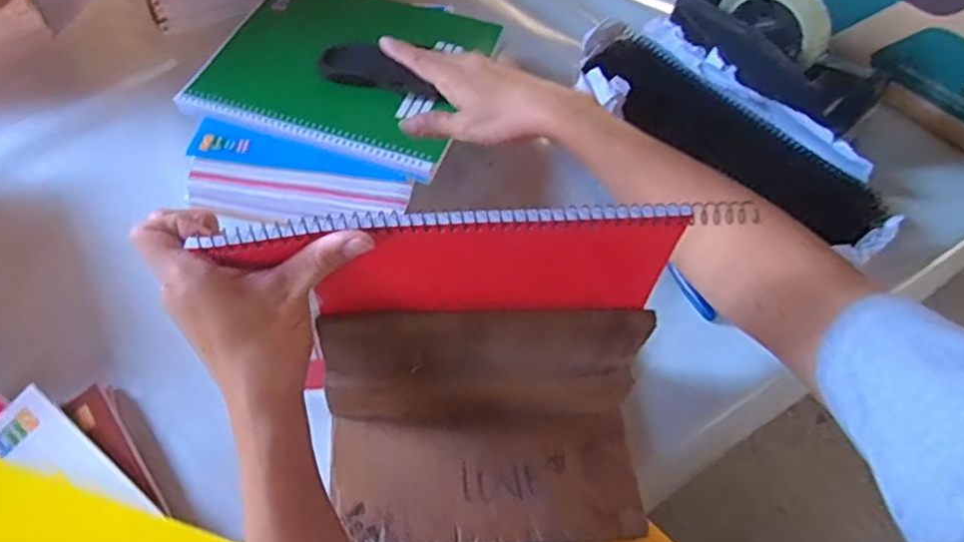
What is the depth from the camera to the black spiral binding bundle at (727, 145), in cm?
61.1
